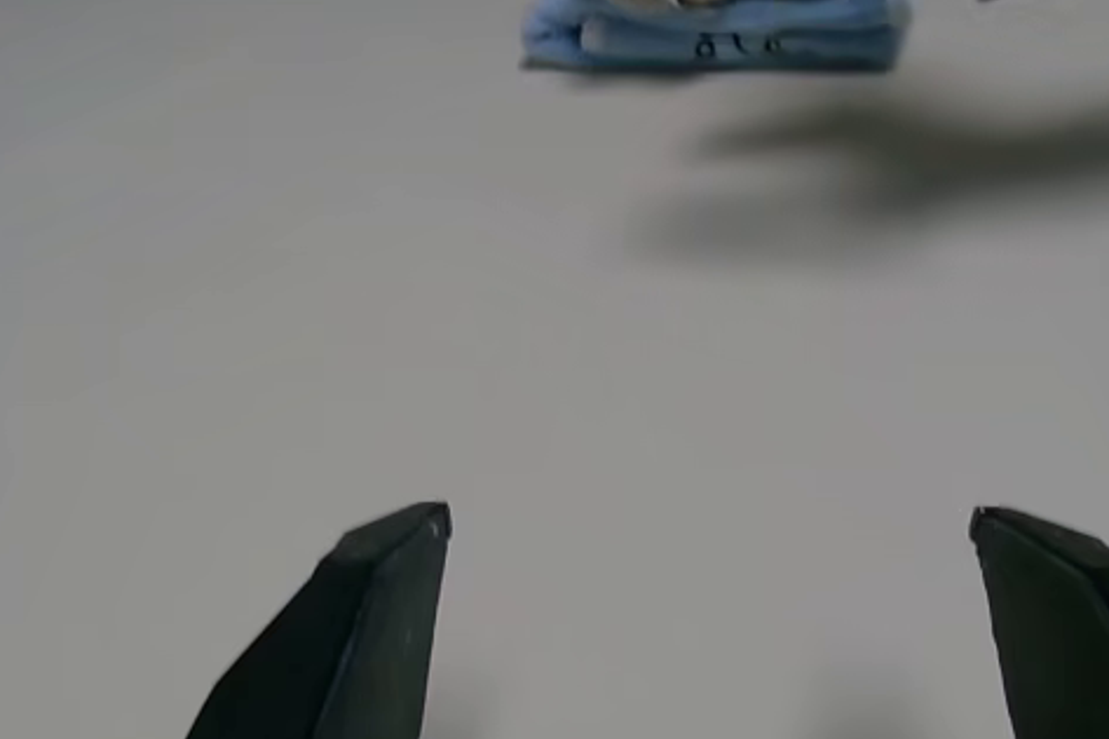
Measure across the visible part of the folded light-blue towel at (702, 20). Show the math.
Actual size ≈ 17.6 cm
Endpoints: (532, 9), (907, 34)
Size in pixels = √((907 - 532)² + (34 - 9)²) = 376 px
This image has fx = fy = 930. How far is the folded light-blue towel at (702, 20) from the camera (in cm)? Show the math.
Depth = focal length × actual size / size in pixels = 930 × 17.6 / 376 = 43.5 cm
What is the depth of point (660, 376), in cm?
26.9
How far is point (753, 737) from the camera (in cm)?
18.2
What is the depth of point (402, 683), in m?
0.10
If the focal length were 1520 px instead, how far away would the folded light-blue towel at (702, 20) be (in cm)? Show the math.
Depth = focal length × actual size / size in pixels = 1520 × 17.6 / 376 = 71.1 cm
